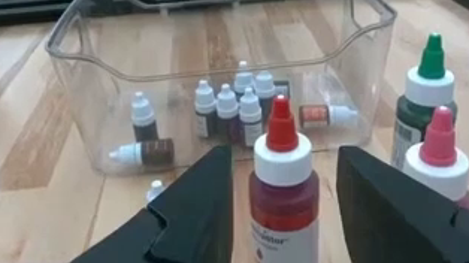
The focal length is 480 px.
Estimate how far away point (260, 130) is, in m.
0.349
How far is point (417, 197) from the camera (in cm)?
7.8
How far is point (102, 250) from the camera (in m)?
0.062
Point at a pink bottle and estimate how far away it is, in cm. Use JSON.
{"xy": [438, 162], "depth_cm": 20.7}
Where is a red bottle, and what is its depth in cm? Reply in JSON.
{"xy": [286, 184], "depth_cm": 22.1}
